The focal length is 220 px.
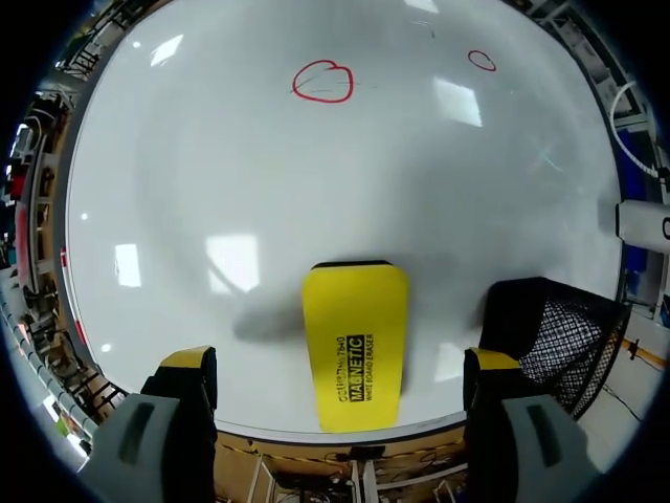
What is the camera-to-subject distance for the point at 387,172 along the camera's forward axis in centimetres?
11.6

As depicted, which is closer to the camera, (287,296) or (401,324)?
(401,324)

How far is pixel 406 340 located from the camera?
0.426 feet

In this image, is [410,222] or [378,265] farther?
[410,222]

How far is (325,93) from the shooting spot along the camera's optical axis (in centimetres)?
10.8

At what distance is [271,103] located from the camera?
0.11 m

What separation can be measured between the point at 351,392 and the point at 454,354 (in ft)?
0.27

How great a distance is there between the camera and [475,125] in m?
0.11

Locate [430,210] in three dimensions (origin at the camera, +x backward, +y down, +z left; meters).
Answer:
(-0.119, -0.027, -0.053)

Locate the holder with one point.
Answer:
(555, 336)

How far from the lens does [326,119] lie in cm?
11.1

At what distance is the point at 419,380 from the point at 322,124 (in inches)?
7.16

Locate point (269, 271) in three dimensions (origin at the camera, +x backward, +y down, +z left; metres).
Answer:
(-0.121, 0.009, 0.040)

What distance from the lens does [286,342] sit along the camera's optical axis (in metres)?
0.13

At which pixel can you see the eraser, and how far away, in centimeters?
[353,347], 10.1 centimeters

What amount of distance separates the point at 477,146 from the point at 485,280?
0.301 feet

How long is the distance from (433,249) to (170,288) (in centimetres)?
17.8

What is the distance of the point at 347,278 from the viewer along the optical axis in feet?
0.32
